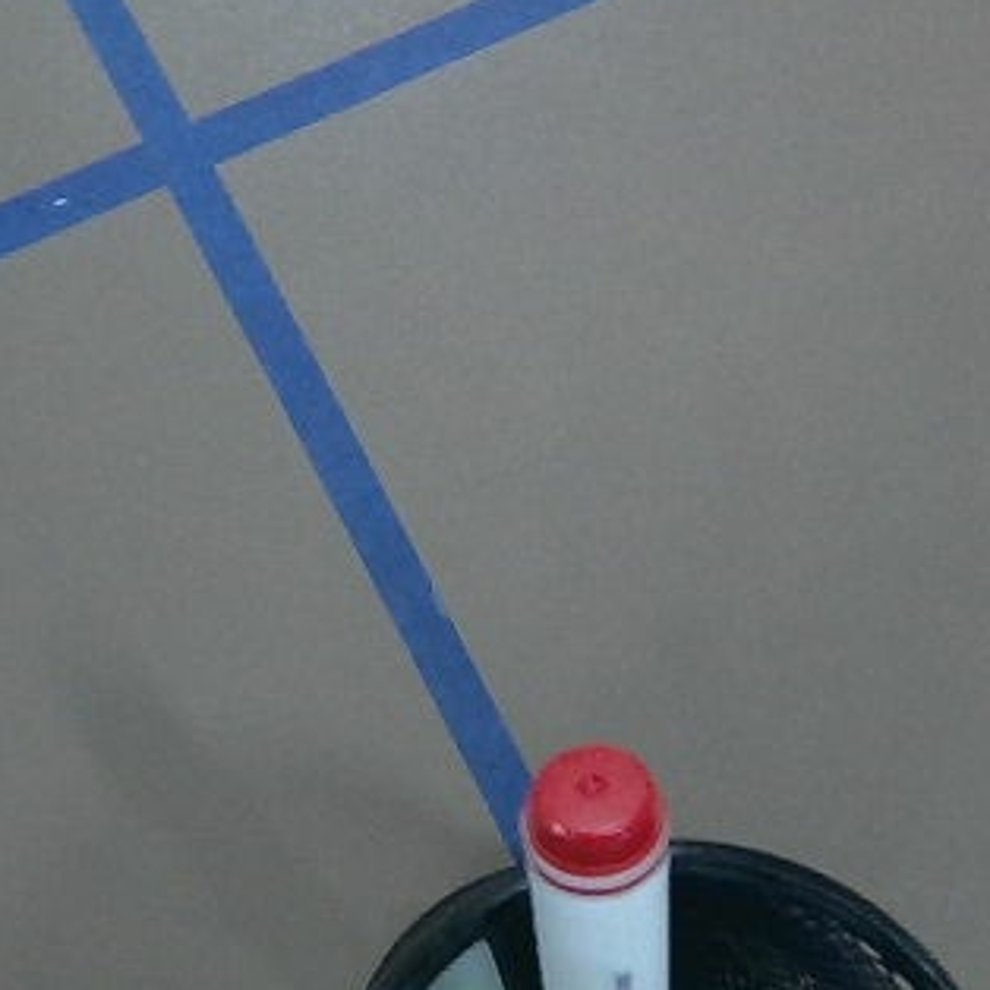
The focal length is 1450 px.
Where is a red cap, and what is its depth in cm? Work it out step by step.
Pixel: (597, 805)
Opposite edges: (530, 844), (654, 782)
Size in the image = sqrt((654 - 530)**2 + (844 - 782)**2) = 139 px
Actual size ~ 1.4 cm
Depth = focal length * actual size / size in the image = 1450 * 1.4 / 139 = 14.6 cm
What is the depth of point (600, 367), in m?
0.29
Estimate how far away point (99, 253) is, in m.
0.28
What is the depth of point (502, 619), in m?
0.28
